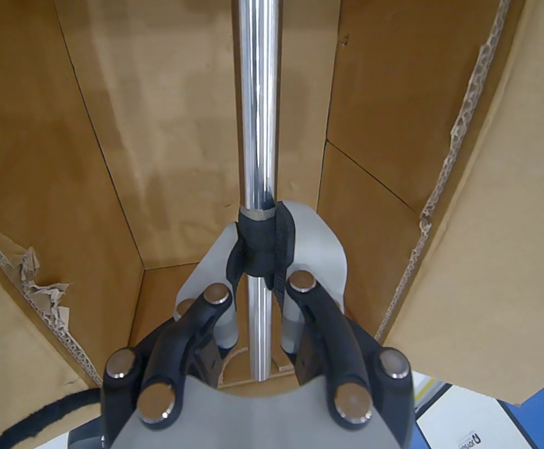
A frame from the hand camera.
From where the picture was taken, point 66,44 is about 183 mm away.
Between point 60,364 and point 177,150, the one lying at greater depth is point 177,150.
From where the picture was taken, point 469,311 is about 196 mm away.
By my estimate, point 297,106 is 259 mm from the camera.
The distance between the lens and point 147,197 is 276 mm.
Point 107,275 lies at roughly 231 mm from the camera.
